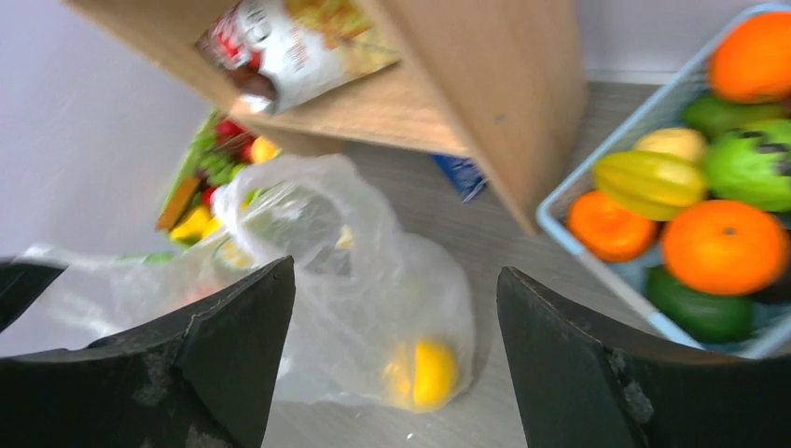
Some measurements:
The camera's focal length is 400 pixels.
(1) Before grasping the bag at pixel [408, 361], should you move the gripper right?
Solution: Yes.
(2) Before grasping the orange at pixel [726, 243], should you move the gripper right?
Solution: Yes.
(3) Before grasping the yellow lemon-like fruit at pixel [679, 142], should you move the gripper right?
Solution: Yes.
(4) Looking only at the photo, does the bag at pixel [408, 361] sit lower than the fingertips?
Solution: Yes.
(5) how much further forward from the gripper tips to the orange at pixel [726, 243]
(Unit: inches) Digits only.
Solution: 3.9
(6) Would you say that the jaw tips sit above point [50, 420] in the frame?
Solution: Yes.
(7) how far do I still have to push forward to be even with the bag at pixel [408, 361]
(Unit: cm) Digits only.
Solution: 8.6
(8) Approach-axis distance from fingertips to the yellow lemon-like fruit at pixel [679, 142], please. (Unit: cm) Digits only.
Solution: 22.7
